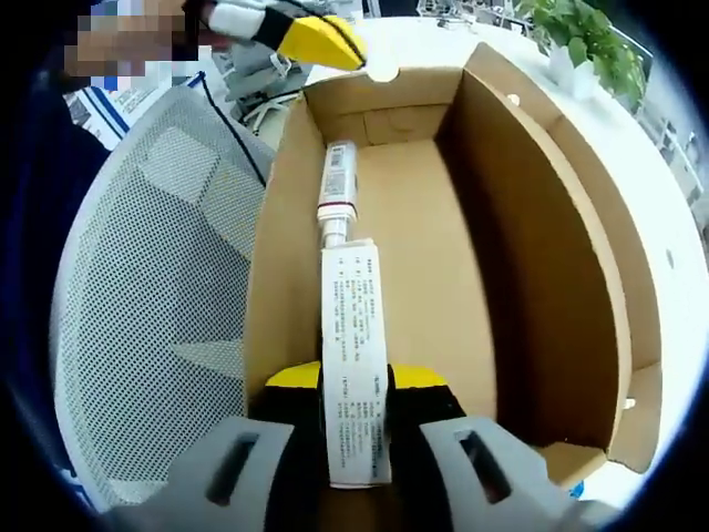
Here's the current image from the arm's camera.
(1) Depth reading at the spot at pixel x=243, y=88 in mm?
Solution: about 1397mm
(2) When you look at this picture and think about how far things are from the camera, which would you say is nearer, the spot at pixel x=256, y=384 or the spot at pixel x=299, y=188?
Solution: the spot at pixel x=256, y=384
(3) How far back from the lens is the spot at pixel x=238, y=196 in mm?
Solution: about 230mm
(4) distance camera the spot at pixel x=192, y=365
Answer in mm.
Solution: about 147mm
